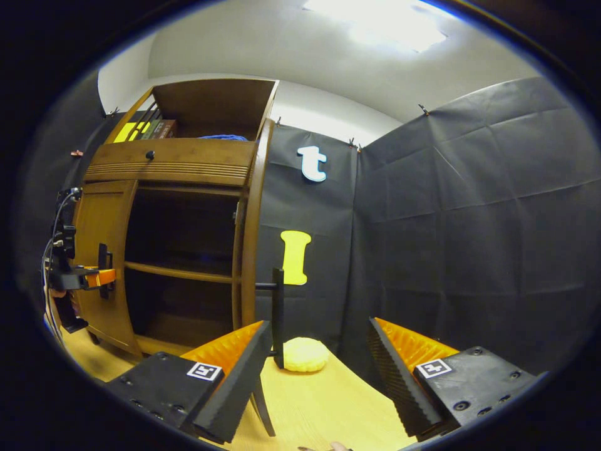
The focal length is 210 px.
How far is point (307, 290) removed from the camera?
107.4 centimetres

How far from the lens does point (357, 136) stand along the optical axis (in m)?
1.501

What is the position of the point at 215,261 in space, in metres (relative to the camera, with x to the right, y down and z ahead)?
(-0.351, 0.164, 0.761)

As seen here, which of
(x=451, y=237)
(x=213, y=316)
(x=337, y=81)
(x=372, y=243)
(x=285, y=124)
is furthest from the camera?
(x=337, y=81)

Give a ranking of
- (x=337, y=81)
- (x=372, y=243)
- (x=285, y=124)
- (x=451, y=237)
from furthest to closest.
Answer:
(x=337, y=81) > (x=285, y=124) > (x=372, y=243) > (x=451, y=237)

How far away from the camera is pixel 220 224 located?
0.792 m

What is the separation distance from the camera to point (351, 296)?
1083 millimetres

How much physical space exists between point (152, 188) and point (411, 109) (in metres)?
2.711

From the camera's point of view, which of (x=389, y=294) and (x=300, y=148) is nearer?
(x=389, y=294)

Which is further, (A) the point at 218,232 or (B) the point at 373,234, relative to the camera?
(B) the point at 373,234

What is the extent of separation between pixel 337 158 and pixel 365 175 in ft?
0.827

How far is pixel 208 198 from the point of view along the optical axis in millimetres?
500

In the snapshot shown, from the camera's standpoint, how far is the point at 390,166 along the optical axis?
0.990 meters

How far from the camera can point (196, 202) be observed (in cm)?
55.6

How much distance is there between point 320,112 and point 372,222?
51.09 inches

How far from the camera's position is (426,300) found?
0.628 m

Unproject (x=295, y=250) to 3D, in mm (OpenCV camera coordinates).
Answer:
(-30, 157, 1090)

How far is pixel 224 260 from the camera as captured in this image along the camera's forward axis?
773mm

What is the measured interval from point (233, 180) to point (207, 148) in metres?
0.138

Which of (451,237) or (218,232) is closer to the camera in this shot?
(451,237)

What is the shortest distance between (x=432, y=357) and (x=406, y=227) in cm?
86.0

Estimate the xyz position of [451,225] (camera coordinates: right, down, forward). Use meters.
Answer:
(0.561, -0.005, 0.598)

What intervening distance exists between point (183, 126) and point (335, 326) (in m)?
1.566
